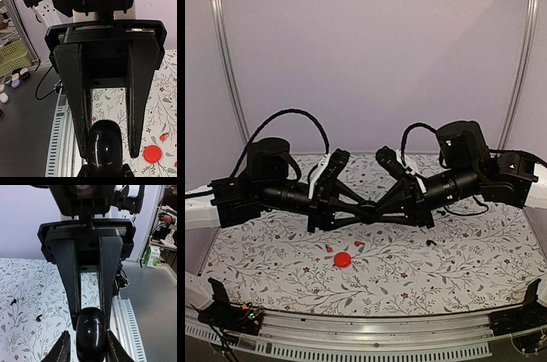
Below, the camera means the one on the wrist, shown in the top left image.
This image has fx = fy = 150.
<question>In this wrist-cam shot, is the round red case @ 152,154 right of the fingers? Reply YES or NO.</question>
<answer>YES</answer>
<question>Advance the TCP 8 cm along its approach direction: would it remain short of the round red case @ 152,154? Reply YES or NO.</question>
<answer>YES</answer>
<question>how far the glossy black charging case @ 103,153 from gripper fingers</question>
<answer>0.022 m</answer>
